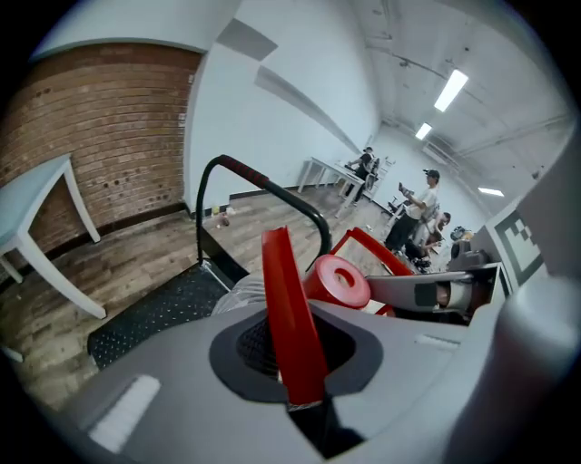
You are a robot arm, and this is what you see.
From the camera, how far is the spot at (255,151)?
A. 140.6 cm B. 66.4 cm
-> A
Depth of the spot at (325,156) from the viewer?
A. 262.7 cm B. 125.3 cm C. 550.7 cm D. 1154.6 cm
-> A
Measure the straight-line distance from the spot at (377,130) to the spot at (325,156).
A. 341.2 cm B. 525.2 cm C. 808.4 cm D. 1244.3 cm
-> A
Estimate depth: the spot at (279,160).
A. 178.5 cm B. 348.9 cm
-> A
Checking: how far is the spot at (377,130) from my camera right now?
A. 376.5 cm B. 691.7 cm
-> A
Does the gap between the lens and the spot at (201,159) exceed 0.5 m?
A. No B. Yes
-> B
